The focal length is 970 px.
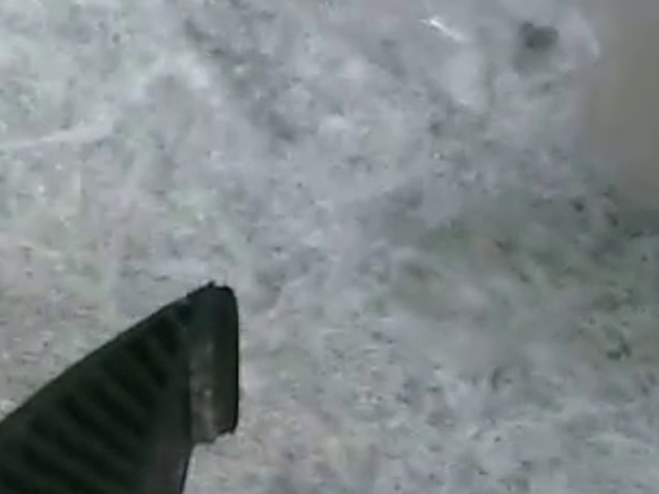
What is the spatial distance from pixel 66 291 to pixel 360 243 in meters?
0.051

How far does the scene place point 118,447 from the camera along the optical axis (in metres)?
0.103

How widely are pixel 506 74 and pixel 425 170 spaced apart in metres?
0.018

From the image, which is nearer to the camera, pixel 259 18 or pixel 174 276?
pixel 259 18

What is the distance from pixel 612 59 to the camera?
0.393 feet

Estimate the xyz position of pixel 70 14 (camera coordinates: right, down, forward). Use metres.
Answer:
(-0.036, -0.032, 0.131)

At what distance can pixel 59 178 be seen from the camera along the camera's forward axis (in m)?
0.147

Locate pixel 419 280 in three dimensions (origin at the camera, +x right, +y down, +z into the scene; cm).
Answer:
(1.3, 0.5, 14.6)

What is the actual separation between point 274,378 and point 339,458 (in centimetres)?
2.0

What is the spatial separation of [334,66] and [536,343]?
0.052 metres

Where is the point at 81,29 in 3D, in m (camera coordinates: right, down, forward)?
(-0.034, -0.030, 0.132)

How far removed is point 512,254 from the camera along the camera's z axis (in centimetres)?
14.0

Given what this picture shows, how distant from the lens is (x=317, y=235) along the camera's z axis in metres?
0.144

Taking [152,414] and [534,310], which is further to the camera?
[534,310]

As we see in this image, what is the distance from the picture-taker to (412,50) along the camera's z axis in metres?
0.125

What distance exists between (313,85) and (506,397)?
59 mm

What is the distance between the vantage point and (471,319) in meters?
0.148

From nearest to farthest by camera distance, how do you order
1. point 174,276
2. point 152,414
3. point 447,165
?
point 152,414, point 447,165, point 174,276

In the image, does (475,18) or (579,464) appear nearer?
(475,18)

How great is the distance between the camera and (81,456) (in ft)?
0.330

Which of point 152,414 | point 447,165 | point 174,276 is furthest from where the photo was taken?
point 174,276

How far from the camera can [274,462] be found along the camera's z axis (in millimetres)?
174
